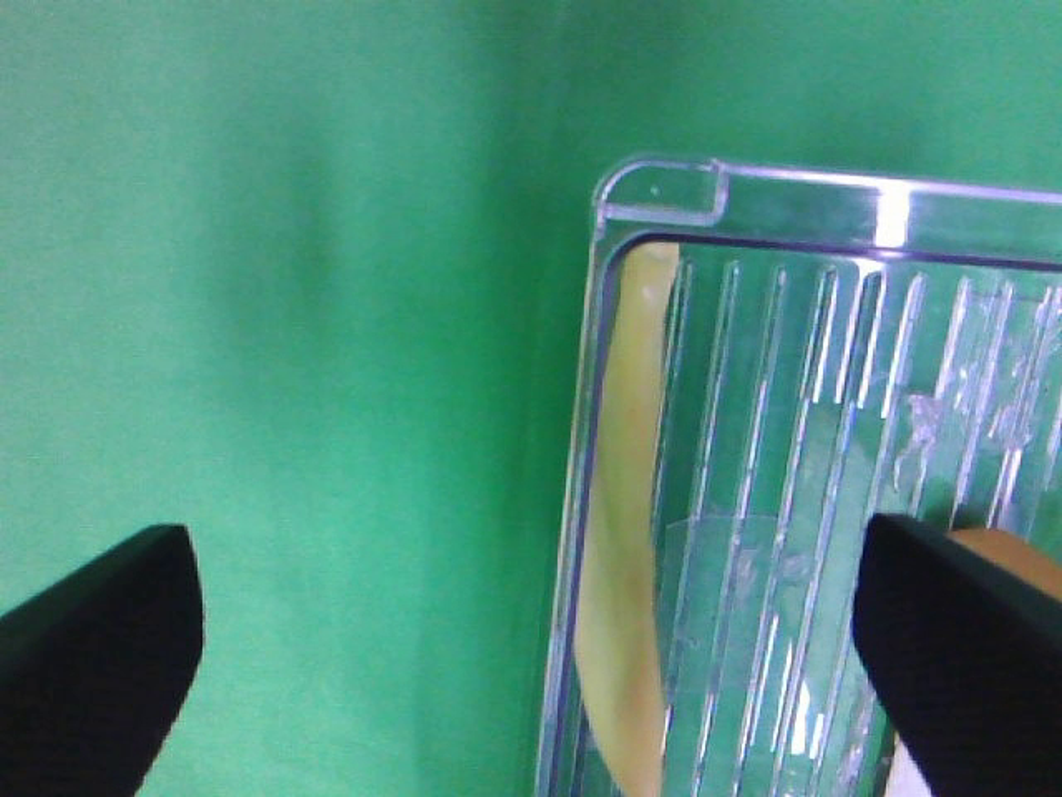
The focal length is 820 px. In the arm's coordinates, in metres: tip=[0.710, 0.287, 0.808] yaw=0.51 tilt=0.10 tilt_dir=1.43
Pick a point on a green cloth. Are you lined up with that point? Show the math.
Green cloth: pixel (296, 223)
Spot straight below the gripper: (502, 402)
Gap right in the picture ≈ -0.046 m
Gap up in the picture ≈ 0.041 m
Picture right, in the arm's axes = (cos(yaw), sin(yaw)) = (cos(0.51), sin(0.51)) = (0.873, 0.488)
Picture up, in the arm's axes = (-sin(yaw), cos(yaw)) = (-0.488, 0.873)
Move = gap right * picture right + gap up * picture up = -0.046 * (0.873, 0.488) + 0.041 * (-0.488, 0.873) = (-0.060, 0.013) m
New position = tip + move = (0.710, 0.287) + (-0.060, 0.013) = (0.650, 0.300) m
Distance to move = sqrt((-0.060)^2 + 0.013^2) = 0.061 m
Lined up (within 0.02 m)? 0.061 >= 0.02, so no
